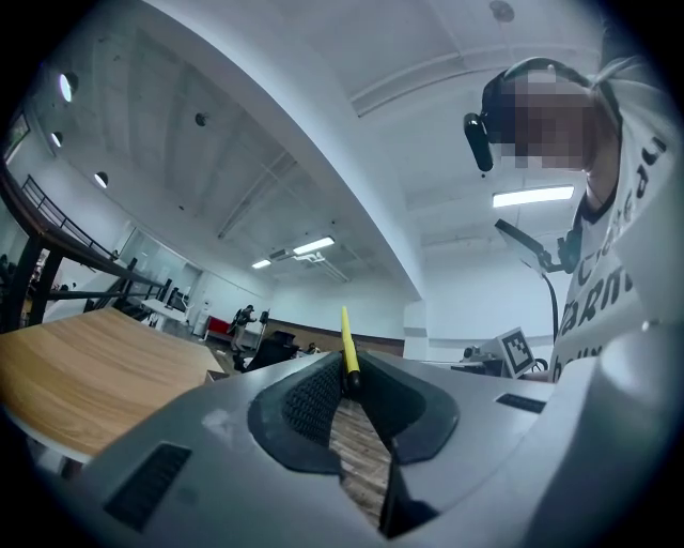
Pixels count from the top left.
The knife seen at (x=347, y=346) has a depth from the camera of 0.11 metres.
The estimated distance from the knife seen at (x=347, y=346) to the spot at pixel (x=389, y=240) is 1.67 metres.
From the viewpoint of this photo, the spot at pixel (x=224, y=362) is 2.76 metres away.
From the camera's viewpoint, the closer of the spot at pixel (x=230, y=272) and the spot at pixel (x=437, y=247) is the spot at pixel (x=437, y=247).
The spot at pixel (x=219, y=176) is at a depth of 2.70 metres.
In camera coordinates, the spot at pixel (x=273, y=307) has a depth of 5.75 metres.
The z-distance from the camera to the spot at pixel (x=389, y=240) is 1.67 metres.
